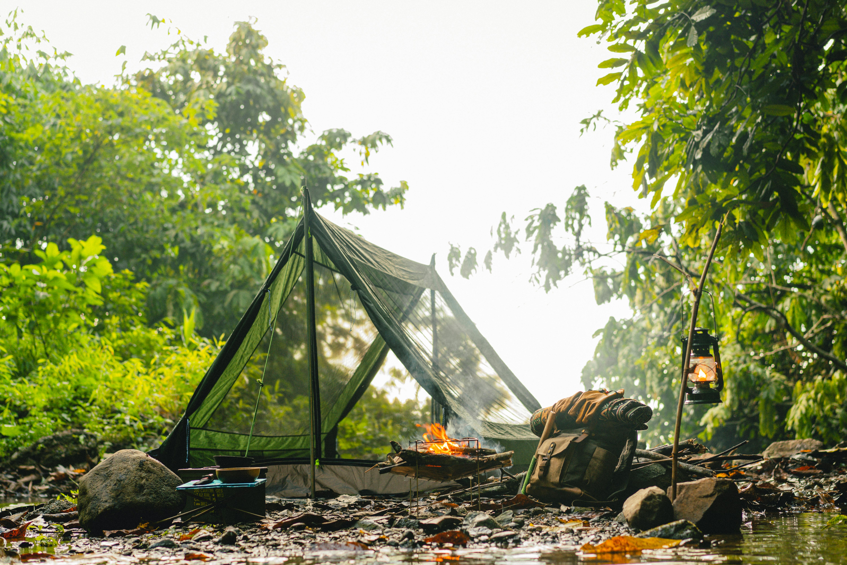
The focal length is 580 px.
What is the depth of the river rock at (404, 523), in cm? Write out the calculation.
Edge pixels: (393, 524), (419, 526)
True span ≈ 15.4 cm
Span in the image = √((419 - 393)² + (526 - 524)²) = 26 px
Distance from the camera = focal length · true span / span in the image = 580 · 15.4 / 26 = 343.5 cm
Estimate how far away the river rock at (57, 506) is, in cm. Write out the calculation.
Edge pixels: (38, 508), (75, 504)
True span ≈ 28.0 cm
Span in the image = √((75 - 38)² + (508 - 504)²) = 37 px
Distance from the camera = focal length · true span / span in the image = 580 · 28.0 / 37 = 438.9 cm
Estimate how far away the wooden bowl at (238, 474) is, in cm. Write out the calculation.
Edge pixels: (216, 475), (259, 474)
True span ≈ 26.8 cm
Span in the image = √((259 - 216)² + (475 - 474)²) = 43 px
Distance from the camera = focal length · true span / span in the image = 580 · 26.8 / 43 = 361.5 cm
